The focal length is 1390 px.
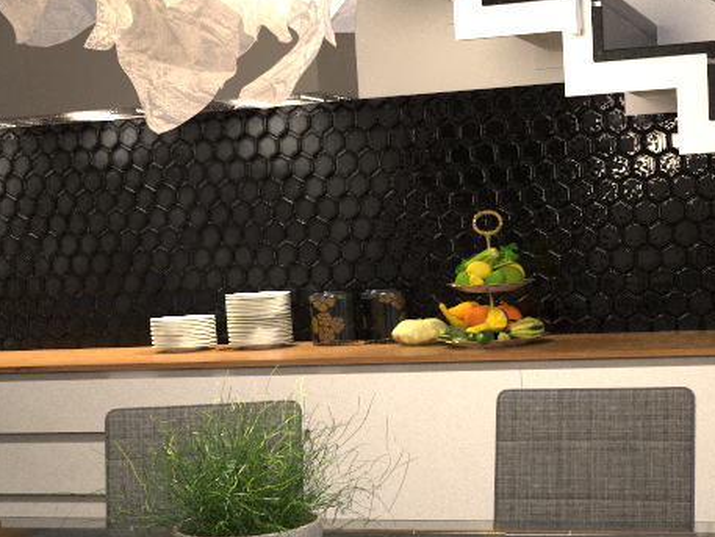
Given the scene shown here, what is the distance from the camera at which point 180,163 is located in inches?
200

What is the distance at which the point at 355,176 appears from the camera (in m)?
4.83

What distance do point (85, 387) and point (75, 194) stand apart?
94cm

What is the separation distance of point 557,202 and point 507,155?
23cm

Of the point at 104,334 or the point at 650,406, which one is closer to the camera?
the point at 650,406

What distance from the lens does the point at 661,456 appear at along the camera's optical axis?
277cm

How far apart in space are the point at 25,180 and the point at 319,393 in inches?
65.5

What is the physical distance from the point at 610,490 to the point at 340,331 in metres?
1.99

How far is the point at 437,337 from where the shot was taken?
4460mm

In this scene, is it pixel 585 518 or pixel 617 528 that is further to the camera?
pixel 585 518

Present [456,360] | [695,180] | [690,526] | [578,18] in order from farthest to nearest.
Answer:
[695,180]
[456,360]
[578,18]
[690,526]

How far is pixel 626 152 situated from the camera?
14.7ft

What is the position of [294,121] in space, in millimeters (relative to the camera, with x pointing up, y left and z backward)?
(504, 211, -4904)

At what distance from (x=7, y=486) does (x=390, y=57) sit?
1.93 meters

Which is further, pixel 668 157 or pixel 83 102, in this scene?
pixel 83 102

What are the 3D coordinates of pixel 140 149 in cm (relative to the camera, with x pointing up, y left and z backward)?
(42, 77, -513)

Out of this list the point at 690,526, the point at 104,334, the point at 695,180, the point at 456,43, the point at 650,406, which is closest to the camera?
the point at 690,526

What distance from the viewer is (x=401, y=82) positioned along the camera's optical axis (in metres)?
4.78

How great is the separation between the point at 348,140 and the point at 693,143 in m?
1.57

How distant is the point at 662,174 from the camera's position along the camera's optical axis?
444cm

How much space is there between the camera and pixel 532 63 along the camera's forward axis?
4.61 meters

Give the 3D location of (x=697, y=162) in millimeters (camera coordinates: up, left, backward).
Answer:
(343, -1088, -4406)

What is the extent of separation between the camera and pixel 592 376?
13.0ft
